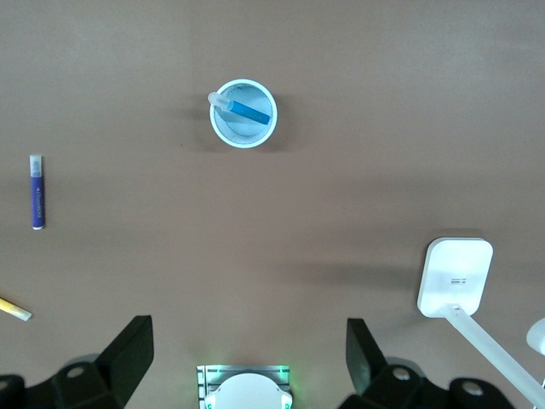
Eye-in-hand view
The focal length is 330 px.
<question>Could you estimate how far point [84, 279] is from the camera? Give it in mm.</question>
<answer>622</answer>
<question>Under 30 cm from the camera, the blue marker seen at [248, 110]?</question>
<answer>nope</answer>
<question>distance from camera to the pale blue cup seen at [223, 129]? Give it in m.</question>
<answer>0.482</answer>
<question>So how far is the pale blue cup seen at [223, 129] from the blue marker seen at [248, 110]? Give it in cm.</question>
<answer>4.6</answer>
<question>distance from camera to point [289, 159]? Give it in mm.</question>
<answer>561</answer>
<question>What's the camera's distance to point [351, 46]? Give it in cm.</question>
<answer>50.8</answer>
